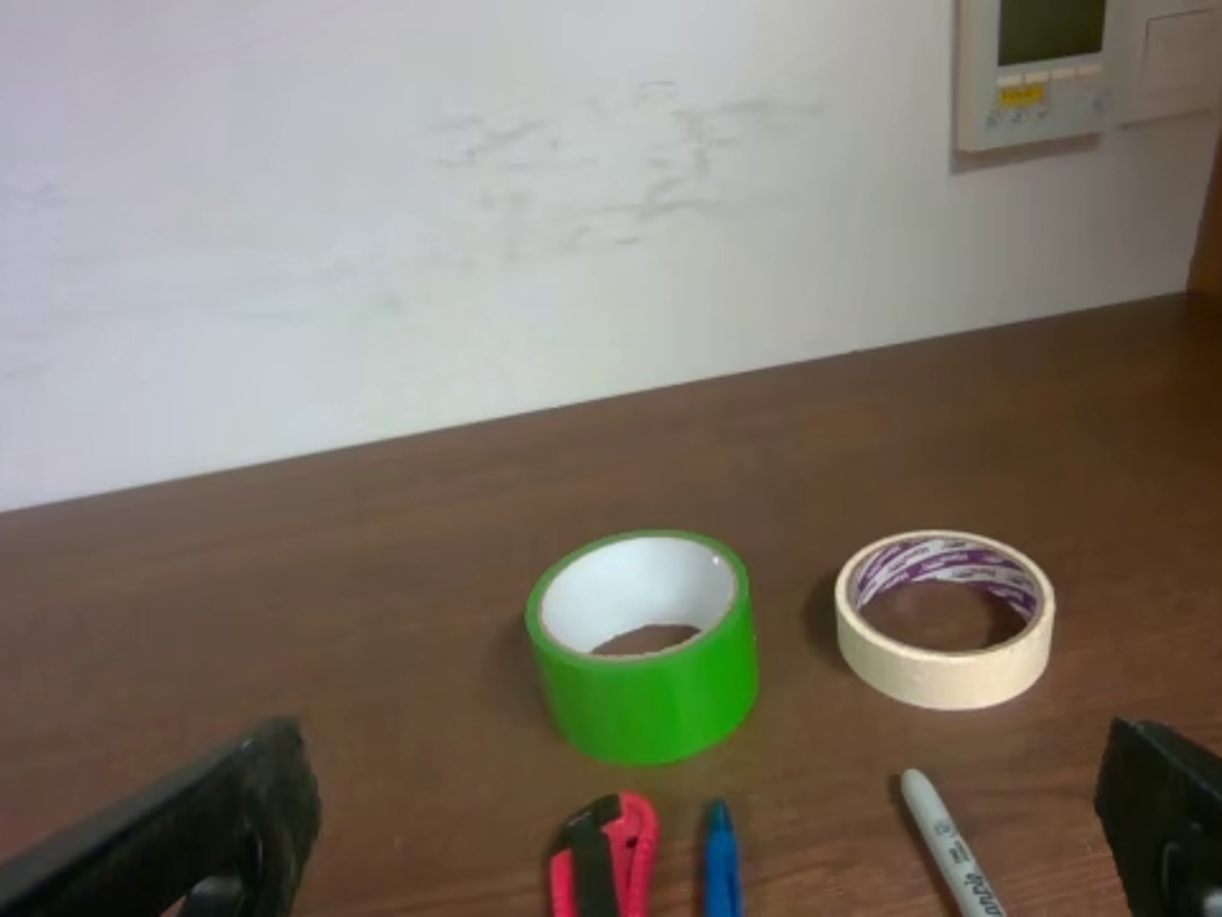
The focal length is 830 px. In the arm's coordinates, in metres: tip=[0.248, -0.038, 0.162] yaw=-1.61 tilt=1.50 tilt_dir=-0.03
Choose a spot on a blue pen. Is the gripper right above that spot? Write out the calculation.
Blue pen: pixel (724, 841)
Where the gripper would land: below the image
Offset right in the image ≈ -0.015 m
Offset up in the image ≈ 0.113 m
Image right, in the arm's axes = (cos(yaw), sin(yaw)) = (cos(-1.61), sin(-1.61)) = (-0.039, -0.999)
Image up, in the arm's axes = (-sin(yaw), cos(yaw)) = (0.999, -0.039)
Move = offset right · image right + offset up · image up = -0.015 · (-0.039, -0.999) + 0.113 · (0.999, -0.039) = (0.113, 0.011) m
New position = tip + move = (0.248, -0.038) + (0.113, 0.011) = (0.361, -0.027) m
Distance to move = √(0.113² + 0.011²) = 0.114 m
Lined up (within 0.02 m)? 0.114 ≥ 0.02, so no
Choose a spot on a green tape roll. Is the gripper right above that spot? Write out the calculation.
Green tape roll: pixel (645, 709)
Where the gripper would land: below the image
Offset right in the image ≈ -0.042 m
Offset up in the image ≈ 0.157 m
Image right, in the arm's axes = (cos(yaw), sin(yaw)) = (cos(-1.61), sin(-1.61)) = (-0.039, -0.999)
Image up, in the arm's axes = (-sin(yaw), cos(yaw)) = (0.999, -0.039)
Move = offset right · image right + offset up · image up = -0.042 · (-0.039, -0.999) + 0.157 · (0.999, -0.039) = (0.158, 0.036) m
New position = tip + move = (0.248, -0.038) + (0.158, 0.036) = (0.406, -0.002) m
Distance to move = √(0.158² + 0.036²) = 0.162 m
Lined up (within 0.02 m)? 0.162 ≥ 0.02, so no
